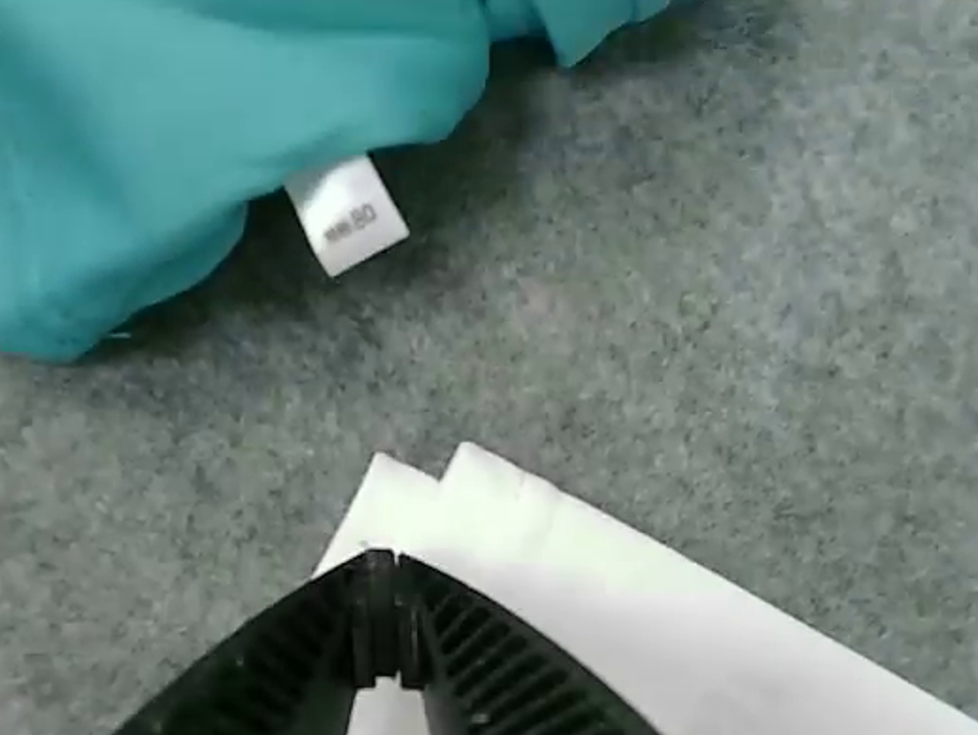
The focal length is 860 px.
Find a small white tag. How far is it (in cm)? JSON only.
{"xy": [348, 214], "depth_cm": 12.6}
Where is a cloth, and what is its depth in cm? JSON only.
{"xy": [134, 112], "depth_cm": 11.8}
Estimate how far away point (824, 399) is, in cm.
16.5
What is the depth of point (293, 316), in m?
0.157
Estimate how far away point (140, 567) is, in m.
0.147
